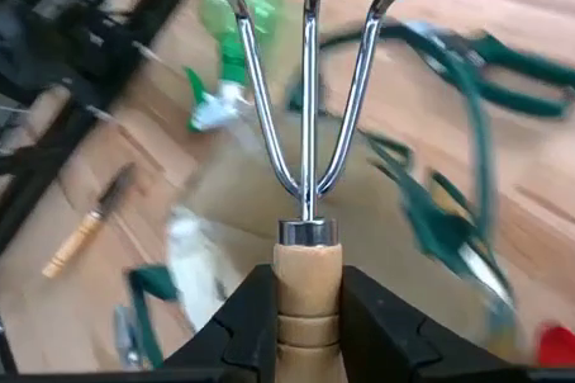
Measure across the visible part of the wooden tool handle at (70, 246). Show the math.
Actual span ≈ 10.0 cm
Opposite edges: (45, 276), (98, 214)
Apparent span = √((98 - 45)² + (276 - 214)²) = 82 px
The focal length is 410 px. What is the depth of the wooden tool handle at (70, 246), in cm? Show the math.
Depth = focal length × actual span / apparent span = 410 × 10.0 / 82 = 50.0 cm
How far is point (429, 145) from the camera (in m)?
0.334
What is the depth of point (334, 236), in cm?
10.1
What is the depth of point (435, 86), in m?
0.347
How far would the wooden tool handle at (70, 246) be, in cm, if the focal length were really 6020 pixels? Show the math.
Depth = focal length × actual span / apparent span = 6020 × 10.0 / 82 = 734.1 cm
